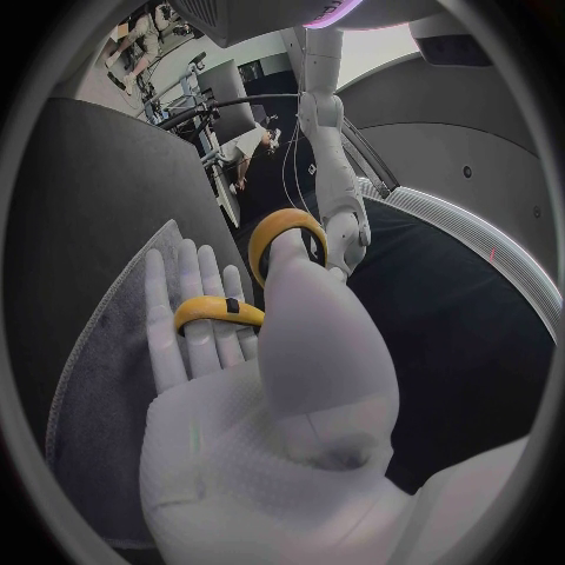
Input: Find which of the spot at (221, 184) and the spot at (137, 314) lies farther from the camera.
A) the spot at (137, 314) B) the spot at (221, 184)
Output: B
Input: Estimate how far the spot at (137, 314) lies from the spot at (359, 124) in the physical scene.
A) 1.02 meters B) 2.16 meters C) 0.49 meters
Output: B
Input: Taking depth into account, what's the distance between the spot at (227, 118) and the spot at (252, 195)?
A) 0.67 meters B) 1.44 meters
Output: B
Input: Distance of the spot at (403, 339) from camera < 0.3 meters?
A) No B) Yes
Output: A
